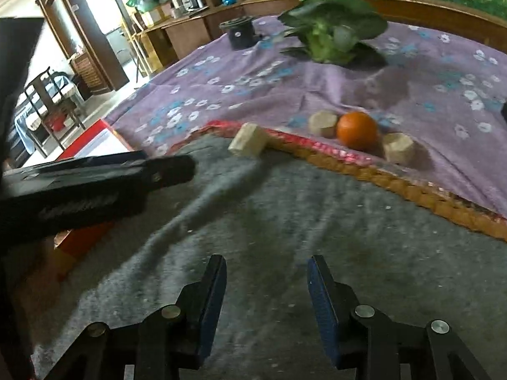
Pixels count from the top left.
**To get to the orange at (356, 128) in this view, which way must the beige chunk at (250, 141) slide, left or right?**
right

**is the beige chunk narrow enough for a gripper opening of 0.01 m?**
no

